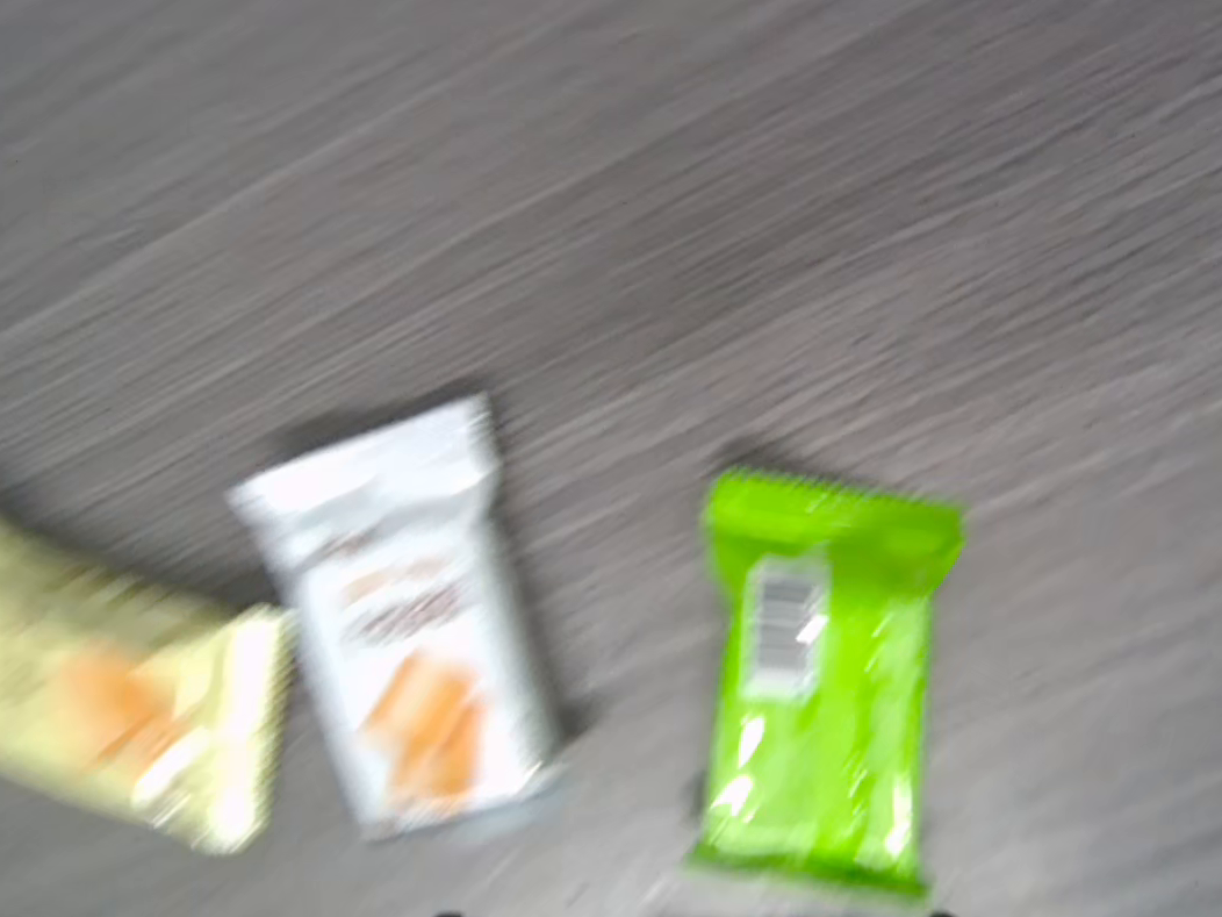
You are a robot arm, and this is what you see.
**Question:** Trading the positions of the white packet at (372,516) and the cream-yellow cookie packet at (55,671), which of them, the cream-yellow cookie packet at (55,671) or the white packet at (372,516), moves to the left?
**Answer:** the white packet

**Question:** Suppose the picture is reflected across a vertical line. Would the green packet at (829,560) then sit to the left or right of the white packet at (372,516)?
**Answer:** left

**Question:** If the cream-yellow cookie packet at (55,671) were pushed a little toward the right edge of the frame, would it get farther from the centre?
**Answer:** no

